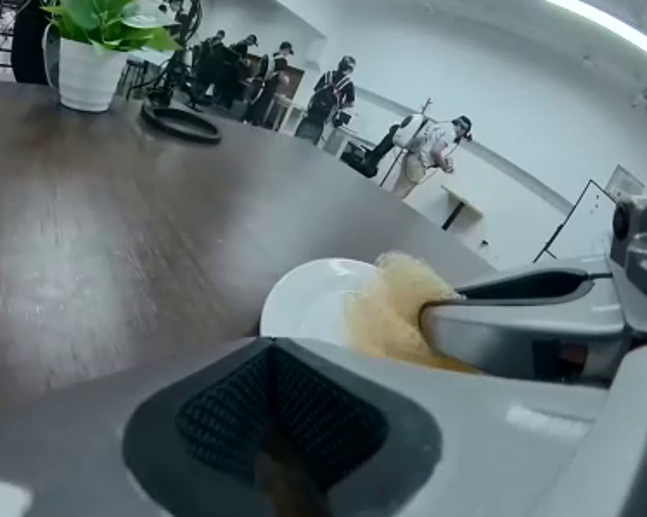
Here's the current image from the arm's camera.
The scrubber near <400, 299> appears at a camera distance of 0.16 m.
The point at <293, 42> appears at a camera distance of 3.61 m.
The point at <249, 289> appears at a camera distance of 0.17 m.
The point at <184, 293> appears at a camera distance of 0.14 m.
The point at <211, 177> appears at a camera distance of 0.27 m.
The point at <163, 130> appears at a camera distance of 0.31 m.
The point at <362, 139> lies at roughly 3.57 m from the camera.
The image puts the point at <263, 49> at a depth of 3.54 m.
